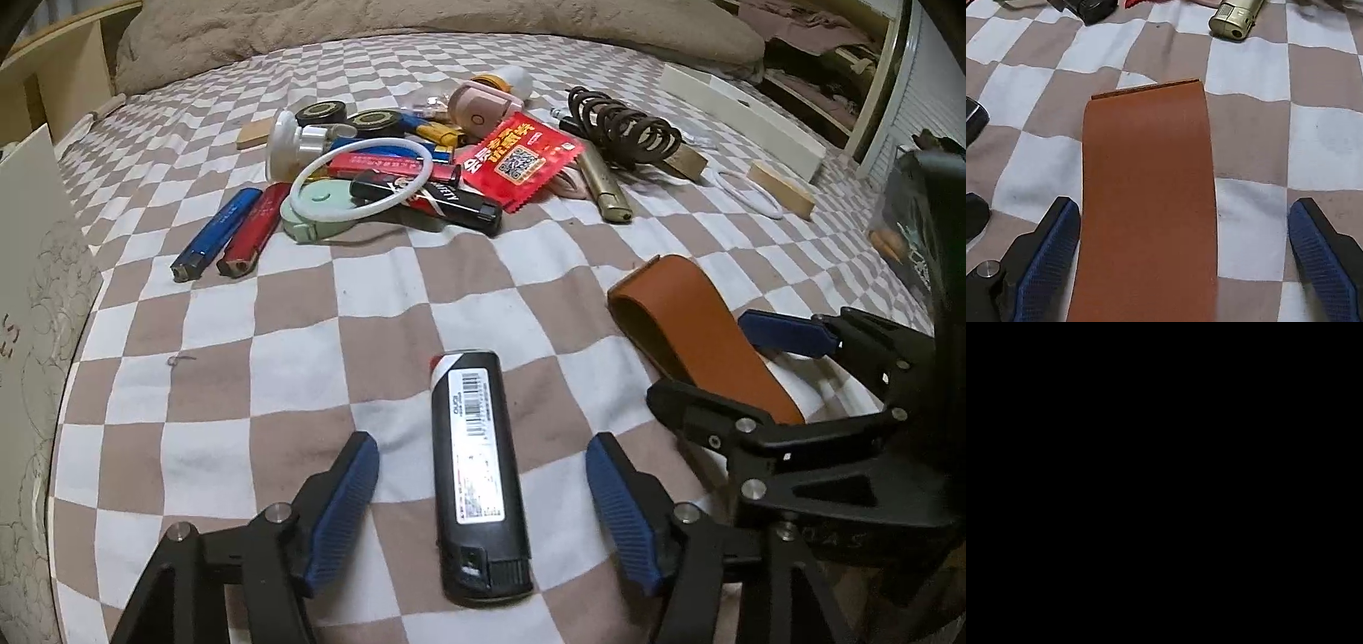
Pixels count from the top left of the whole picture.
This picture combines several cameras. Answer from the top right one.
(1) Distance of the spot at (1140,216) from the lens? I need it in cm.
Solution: About 10.4 cm.
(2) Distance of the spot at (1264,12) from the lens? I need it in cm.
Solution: About 16.1 cm.
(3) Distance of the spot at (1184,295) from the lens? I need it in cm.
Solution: About 9.3 cm.
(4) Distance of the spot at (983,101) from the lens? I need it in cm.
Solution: About 14.7 cm.
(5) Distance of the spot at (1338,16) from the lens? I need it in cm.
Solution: About 15.7 cm.
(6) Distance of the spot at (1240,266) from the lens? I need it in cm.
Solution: About 10.1 cm.
